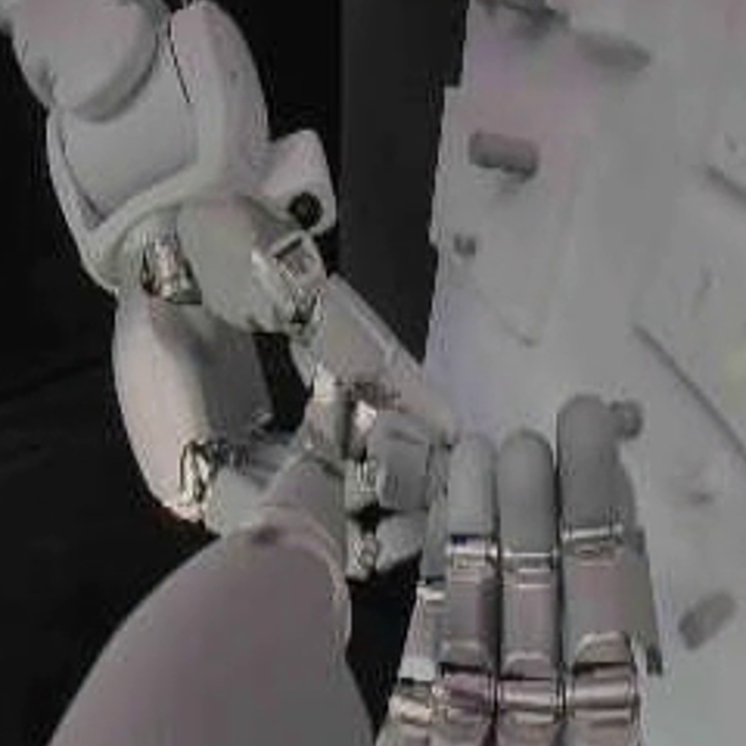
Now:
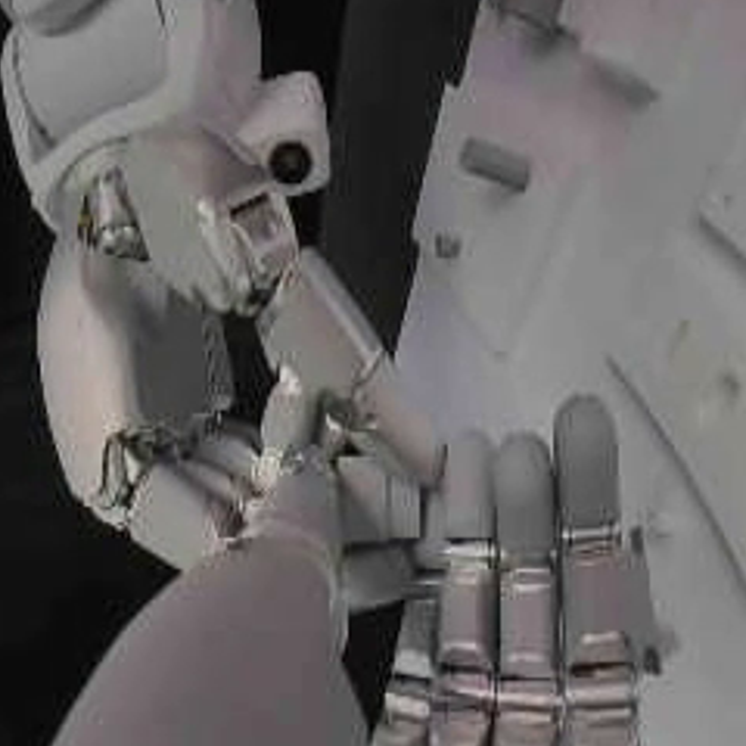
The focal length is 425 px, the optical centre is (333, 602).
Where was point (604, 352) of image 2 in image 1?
[630, 321]
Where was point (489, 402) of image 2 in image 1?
[524, 391]
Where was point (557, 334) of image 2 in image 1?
[583, 311]
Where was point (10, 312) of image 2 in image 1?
[52, 369]
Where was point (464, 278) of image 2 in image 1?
[485, 271]
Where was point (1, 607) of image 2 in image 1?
[64, 650]
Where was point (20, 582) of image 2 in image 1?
[80, 625]
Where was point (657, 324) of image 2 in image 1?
[677, 283]
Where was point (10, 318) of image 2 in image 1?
[52, 375]
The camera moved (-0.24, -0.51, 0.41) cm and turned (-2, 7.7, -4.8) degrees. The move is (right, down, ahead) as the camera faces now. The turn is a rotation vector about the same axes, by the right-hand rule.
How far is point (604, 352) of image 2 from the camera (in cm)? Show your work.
Match in image 1: (630, 321)
Lens distortion: too large to triangulate
Depth by eye ≈ 16.7 cm
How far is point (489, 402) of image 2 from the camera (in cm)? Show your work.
Match in image 1: (524, 391)
Lens distortion: too large to triangulate
Depth by eye ≈ 25.9 cm
